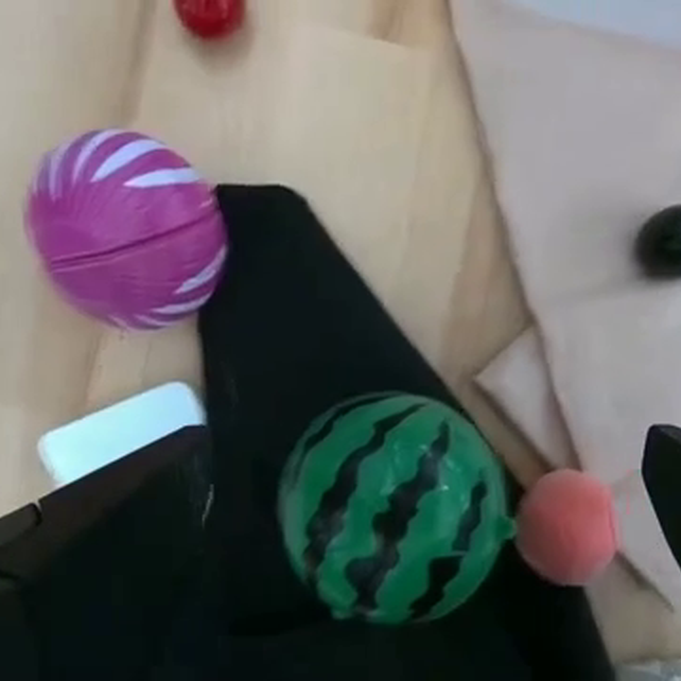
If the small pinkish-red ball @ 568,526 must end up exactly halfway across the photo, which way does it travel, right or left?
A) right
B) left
B
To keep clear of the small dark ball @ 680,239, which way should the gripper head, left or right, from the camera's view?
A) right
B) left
B
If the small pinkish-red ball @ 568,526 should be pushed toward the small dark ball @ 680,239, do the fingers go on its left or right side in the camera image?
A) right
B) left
B
